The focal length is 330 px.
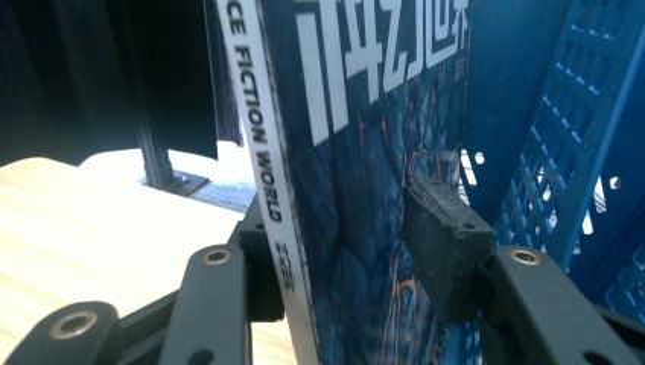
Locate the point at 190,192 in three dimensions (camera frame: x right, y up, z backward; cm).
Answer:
(-62.0, -4.9, -156.5)

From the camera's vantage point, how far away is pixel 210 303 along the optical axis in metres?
0.05

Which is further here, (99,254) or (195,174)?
(195,174)

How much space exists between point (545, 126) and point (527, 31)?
0.192 ft

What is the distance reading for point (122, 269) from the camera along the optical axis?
305 mm

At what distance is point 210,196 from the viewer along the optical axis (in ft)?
5.13

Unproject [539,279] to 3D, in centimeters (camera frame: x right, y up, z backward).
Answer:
(4.1, -1.8, -6.1)

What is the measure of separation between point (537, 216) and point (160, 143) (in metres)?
1.56

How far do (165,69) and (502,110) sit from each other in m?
1.39

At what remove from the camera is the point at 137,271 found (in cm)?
30.5

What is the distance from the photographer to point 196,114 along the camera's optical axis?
4.513ft

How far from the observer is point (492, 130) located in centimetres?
21.5

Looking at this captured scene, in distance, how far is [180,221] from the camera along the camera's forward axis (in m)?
0.37

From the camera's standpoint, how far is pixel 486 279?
0.226 feet

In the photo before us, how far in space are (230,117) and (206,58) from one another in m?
0.65

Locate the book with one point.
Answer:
(365,152)

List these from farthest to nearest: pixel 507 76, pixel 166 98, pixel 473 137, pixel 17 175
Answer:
pixel 166 98 → pixel 17 175 → pixel 473 137 → pixel 507 76

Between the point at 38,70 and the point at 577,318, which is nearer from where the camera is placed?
the point at 577,318
